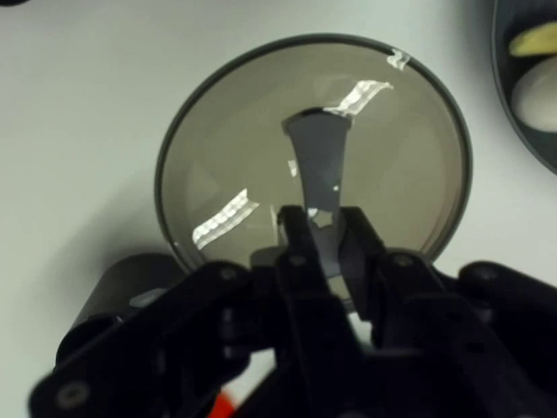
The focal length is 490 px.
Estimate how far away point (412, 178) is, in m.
0.181
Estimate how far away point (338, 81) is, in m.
0.169
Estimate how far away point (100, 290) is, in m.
0.357
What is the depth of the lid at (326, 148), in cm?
17.7
